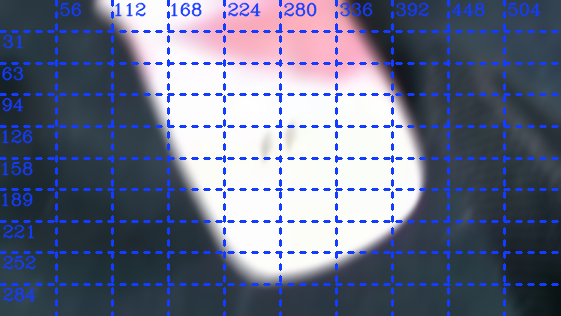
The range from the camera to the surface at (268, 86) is 12 centimetres.
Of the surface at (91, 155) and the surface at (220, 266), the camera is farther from the surface at (220, 266).
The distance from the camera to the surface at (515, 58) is 18 centimetres.
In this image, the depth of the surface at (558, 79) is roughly 19 centimetres.
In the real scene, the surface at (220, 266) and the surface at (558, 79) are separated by 11 centimetres, point to point.
